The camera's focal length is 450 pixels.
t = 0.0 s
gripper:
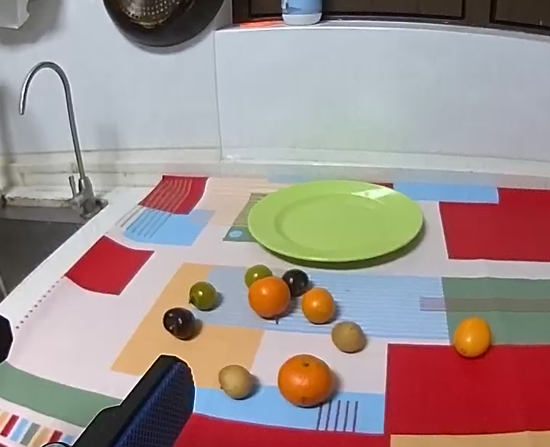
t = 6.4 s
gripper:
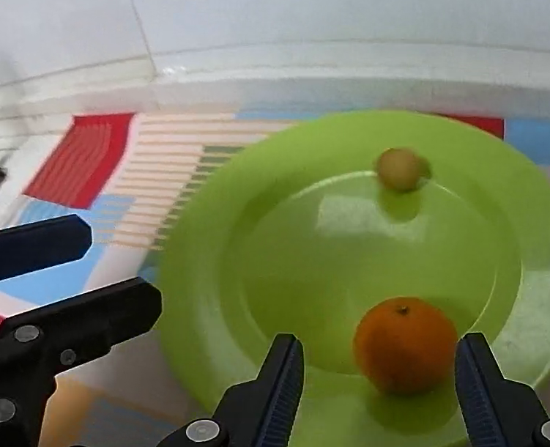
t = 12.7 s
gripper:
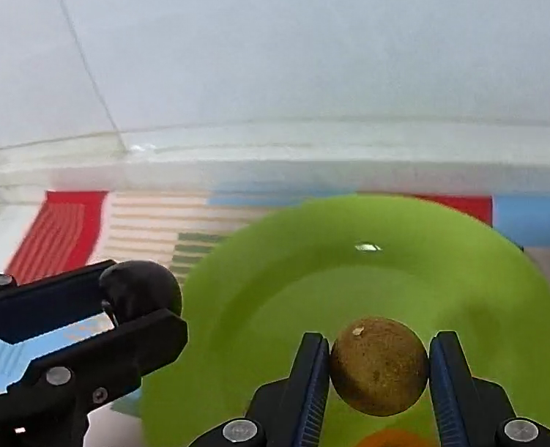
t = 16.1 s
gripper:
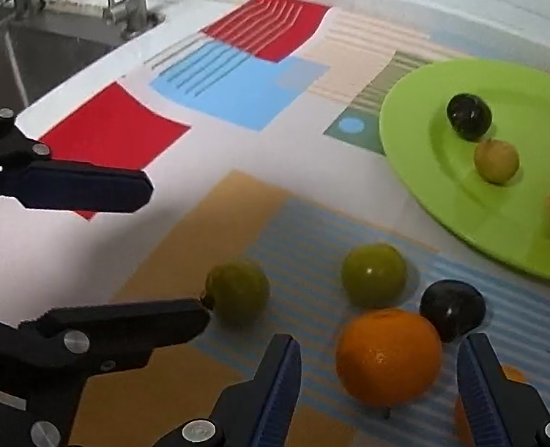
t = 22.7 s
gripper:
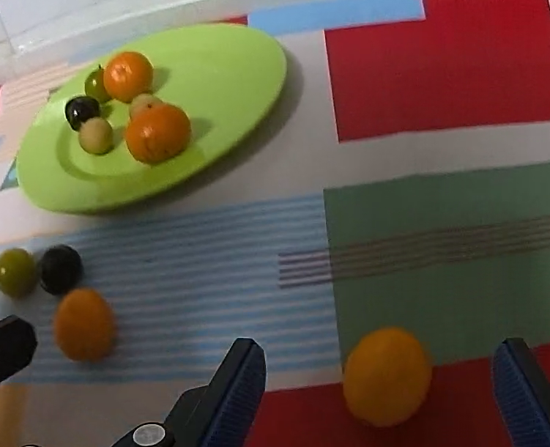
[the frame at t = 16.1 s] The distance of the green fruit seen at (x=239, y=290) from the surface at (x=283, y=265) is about 4 centimeters.
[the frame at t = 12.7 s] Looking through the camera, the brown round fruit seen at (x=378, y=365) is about 11 centimeters away.
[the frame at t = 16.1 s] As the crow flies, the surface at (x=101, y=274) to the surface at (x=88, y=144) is 10 centimeters.
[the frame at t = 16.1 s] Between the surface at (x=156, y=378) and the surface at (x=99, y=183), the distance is 8 centimeters.
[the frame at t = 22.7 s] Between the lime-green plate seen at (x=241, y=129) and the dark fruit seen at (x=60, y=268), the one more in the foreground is the dark fruit.
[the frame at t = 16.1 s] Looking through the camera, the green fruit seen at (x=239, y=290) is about 18 centimeters away.
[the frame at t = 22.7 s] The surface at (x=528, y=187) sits 22 centimeters from the camera.
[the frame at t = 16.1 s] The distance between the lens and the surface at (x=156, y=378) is 18 centimeters.
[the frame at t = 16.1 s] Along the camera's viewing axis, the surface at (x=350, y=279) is 19 centimeters out.
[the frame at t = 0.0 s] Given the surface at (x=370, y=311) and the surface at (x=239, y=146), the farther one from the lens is the surface at (x=239, y=146).
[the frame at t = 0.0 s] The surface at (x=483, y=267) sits 46 centimeters from the camera.
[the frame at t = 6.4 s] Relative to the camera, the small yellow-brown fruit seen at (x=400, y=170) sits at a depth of 25 centimeters.
